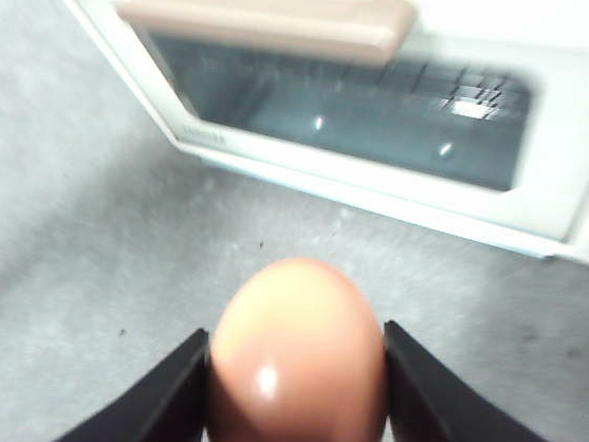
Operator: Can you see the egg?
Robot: yes
